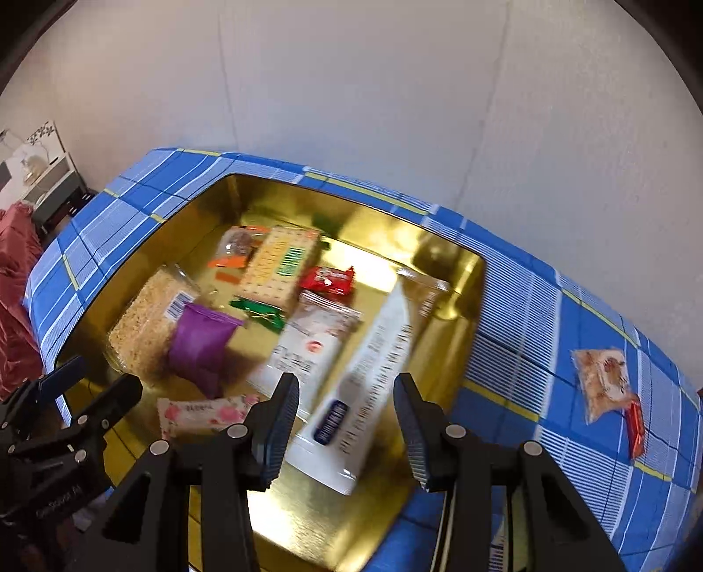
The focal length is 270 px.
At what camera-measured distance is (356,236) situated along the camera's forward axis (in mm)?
244

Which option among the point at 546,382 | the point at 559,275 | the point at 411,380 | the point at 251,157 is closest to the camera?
the point at 411,380

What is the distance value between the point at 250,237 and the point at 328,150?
7.74 inches

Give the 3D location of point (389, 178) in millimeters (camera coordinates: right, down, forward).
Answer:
(56, -171, 328)

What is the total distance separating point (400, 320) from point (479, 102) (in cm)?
24.4

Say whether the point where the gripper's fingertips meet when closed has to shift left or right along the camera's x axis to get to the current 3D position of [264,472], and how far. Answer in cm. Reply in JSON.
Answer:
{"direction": "left", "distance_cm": 2.4}

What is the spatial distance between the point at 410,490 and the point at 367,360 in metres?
0.09

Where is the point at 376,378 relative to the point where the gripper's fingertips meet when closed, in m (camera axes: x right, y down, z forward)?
(0.018, 0.009, 0.037)

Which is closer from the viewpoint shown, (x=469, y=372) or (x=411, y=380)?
(x=411, y=380)

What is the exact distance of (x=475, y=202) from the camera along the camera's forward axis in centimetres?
29.2

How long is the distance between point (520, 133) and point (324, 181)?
0.24 metres

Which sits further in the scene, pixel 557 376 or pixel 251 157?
pixel 251 157

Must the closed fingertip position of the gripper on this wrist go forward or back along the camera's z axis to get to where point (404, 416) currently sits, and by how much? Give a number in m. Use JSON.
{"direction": "back", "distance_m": 0.034}

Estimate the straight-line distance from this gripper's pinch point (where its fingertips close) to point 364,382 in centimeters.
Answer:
4.0

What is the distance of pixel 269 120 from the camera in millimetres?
328

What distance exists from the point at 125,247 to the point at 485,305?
0.43 metres

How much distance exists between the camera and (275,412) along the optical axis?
0.284 feet

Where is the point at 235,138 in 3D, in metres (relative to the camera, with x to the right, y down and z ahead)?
(-0.198, -0.300, 0.382)

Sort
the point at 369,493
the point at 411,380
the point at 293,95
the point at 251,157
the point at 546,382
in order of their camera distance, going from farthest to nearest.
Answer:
the point at 251,157 → the point at 293,95 → the point at 546,382 → the point at 369,493 → the point at 411,380

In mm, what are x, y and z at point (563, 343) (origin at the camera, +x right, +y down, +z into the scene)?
(213, 36, 201)

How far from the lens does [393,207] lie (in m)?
0.28

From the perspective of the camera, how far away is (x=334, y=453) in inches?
5.58

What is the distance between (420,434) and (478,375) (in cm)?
13.8

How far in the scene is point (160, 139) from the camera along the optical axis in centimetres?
45.5

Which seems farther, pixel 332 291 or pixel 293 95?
pixel 293 95

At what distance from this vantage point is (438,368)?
189 mm

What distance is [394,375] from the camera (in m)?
0.17
